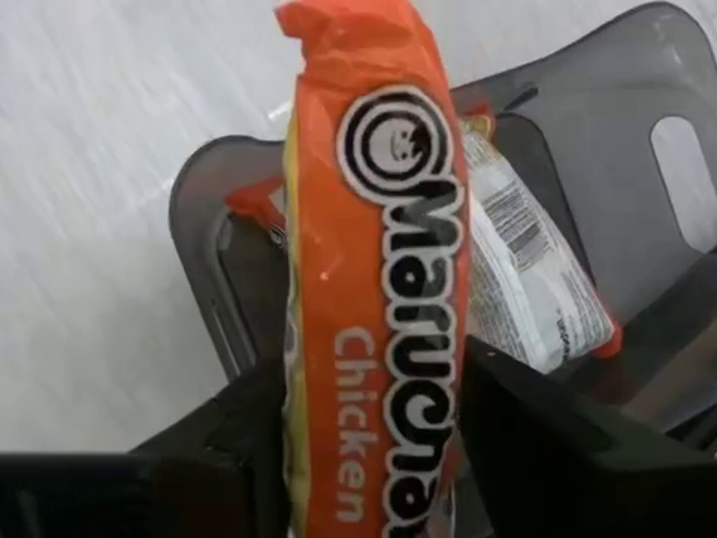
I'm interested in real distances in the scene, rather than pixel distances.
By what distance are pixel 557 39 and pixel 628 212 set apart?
0.099m

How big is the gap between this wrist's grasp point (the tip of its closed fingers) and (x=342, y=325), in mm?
42

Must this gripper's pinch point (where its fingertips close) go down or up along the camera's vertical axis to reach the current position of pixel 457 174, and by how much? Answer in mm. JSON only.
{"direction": "up", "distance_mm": 33}

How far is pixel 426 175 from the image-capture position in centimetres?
6.8

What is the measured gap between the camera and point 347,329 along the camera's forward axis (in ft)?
0.228

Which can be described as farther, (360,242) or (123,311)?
(123,311)

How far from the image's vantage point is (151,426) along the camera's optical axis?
0.191 meters

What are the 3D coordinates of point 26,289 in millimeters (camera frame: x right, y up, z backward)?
(-129, -8, -178)

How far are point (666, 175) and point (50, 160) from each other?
308 mm

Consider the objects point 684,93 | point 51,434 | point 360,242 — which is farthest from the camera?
point 684,93

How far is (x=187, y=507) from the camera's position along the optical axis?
40 millimetres

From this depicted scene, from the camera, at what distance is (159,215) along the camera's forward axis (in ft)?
0.638

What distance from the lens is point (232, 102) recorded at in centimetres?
20.5

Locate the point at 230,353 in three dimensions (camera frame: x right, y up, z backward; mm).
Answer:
(-54, -36, -200)

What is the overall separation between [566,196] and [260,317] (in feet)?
0.554

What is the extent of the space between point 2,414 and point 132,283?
6.8cm

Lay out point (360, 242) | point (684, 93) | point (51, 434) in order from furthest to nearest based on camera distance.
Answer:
point (684, 93) → point (51, 434) → point (360, 242)

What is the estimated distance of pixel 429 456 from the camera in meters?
0.072

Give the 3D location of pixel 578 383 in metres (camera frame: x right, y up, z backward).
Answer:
(0.110, -0.057, -0.247)

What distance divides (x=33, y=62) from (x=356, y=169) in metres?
0.184

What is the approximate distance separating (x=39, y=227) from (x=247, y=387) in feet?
0.503

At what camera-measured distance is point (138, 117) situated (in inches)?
7.61

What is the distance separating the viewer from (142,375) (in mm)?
190

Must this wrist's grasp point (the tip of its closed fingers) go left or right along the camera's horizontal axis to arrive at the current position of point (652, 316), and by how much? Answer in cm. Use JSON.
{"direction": "right", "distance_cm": 15.3}

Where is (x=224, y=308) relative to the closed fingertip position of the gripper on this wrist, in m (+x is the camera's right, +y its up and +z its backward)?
(-0.061, 0.002, -0.091)

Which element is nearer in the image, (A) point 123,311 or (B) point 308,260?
(B) point 308,260

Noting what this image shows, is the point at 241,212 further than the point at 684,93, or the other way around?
the point at 684,93
